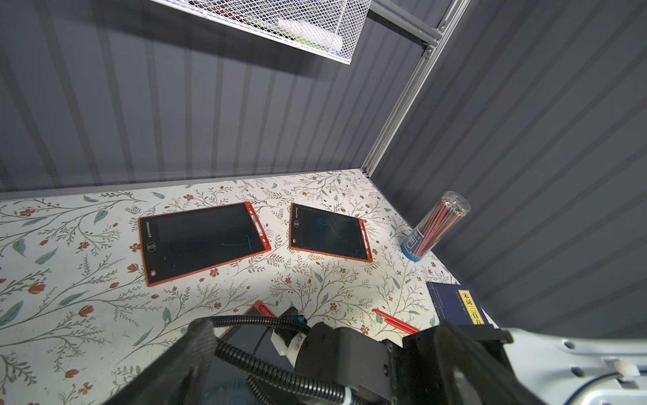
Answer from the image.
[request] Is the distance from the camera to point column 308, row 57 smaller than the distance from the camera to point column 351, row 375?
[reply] no
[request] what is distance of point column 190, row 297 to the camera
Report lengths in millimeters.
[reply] about 386mm
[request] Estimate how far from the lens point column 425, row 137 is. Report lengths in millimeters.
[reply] about 756mm
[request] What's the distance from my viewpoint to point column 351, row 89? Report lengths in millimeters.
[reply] about 655mm
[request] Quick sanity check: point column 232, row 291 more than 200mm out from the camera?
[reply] yes
